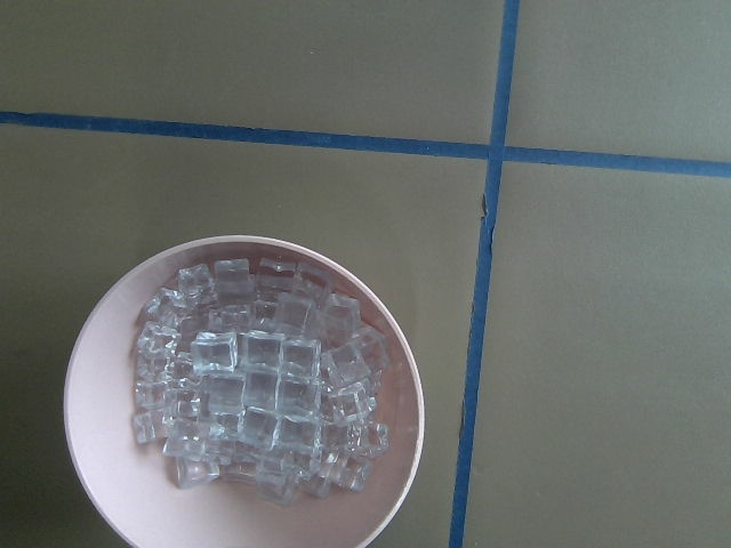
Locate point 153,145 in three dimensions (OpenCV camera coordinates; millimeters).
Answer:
(-153, -91, 379)

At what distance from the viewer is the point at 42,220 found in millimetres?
387

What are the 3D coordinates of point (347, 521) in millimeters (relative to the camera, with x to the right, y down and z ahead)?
(-12, 156, 331)

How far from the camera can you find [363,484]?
1.119 feet

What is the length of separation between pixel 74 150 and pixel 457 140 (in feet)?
0.901

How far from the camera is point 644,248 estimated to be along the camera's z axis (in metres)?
0.372

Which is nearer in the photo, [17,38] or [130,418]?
[130,418]

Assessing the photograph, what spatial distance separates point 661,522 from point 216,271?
1.206 feet

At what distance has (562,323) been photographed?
0.379 metres

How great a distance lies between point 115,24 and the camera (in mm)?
372

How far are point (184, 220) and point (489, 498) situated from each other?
303 mm

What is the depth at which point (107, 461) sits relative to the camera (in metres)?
0.320

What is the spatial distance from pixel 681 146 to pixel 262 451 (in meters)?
0.350

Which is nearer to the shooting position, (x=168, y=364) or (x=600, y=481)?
(x=168, y=364)

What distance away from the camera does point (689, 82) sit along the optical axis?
36.0cm

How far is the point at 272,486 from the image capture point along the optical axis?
351 mm

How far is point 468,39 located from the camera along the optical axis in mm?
363

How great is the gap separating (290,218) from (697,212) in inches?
11.25

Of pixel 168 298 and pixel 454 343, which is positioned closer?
pixel 168 298

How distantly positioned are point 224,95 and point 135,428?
23.5cm

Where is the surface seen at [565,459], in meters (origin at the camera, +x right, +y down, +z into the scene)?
(0.146, 0.138, 0.388)
